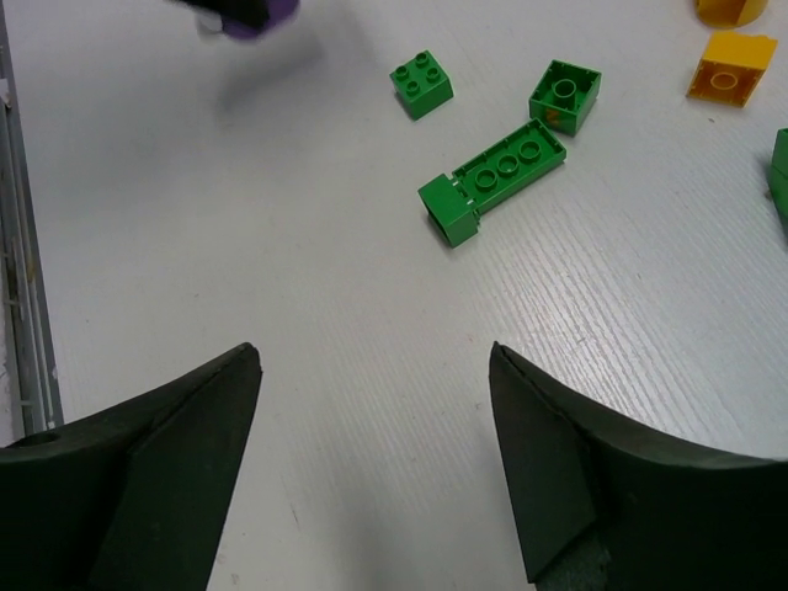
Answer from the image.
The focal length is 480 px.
Exercise: find the lateral displacement from the fingertips to the small orange-yellow studded plastic brick seen at (734, 62). Report lengths in centimeters. Count right as positive. 18.8
Quick one: fingertip distance to the long green lego seen at (526, 154)? Report lengths in centimeters. 20.9
Tell me the sideways offset of the green brick seen at (564, 95) relative to the end effector. Report lengths in centimeters. Positive means right. 11.2
Tell me whether the jaws would still fall short of the green brick seen at (564, 95) once pushed 14 centimetres along their axis. Reply YES or NO. YES
